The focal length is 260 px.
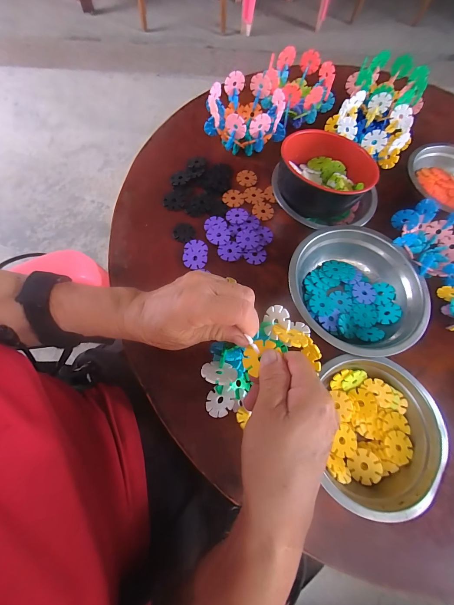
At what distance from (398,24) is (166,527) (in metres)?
2.23

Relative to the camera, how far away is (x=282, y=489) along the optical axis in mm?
147

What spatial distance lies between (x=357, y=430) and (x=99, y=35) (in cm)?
197.0

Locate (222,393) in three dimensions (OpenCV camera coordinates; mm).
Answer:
(-4, 87, 253)

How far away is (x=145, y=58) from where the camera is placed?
131.7 centimetres

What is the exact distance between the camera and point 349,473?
0.27 metres

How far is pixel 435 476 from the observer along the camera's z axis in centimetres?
24.8

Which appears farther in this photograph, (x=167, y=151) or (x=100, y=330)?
(x=167, y=151)

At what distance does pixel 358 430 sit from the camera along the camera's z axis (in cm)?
29.0

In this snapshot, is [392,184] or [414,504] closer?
[414,504]

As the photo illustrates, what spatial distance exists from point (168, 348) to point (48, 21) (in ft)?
6.66

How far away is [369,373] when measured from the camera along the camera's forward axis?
0.976 ft

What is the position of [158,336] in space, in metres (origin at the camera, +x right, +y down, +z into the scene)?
(-0.057, 0.028, 0.220)

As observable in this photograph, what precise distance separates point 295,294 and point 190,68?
158.4 cm

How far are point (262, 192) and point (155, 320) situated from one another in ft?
0.96

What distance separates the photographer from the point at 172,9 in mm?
1441

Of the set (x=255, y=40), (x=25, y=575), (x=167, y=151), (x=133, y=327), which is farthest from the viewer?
(x=255, y=40)

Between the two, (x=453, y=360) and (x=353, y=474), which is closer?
(x=353, y=474)

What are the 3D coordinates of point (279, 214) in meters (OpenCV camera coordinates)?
(0.079, -0.132, 0.396)

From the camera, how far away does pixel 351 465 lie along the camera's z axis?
10.86 inches

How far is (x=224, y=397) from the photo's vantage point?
25.0cm

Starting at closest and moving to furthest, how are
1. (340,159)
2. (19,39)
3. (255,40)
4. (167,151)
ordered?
(340,159) → (167,151) → (19,39) → (255,40)

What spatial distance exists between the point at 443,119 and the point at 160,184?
0.53m
